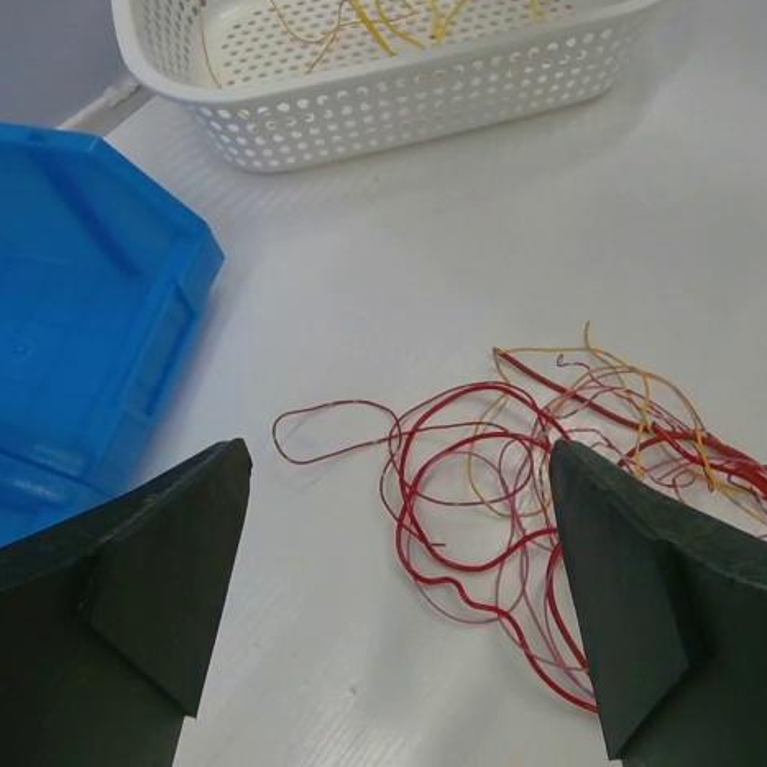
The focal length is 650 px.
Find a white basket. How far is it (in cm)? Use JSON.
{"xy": [206, 40], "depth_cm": 49.2}
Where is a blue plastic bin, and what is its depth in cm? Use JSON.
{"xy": [55, 275], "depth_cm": 40.6}
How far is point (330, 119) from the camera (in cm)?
38.5
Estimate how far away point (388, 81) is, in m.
0.364
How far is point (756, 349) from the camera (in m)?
0.359
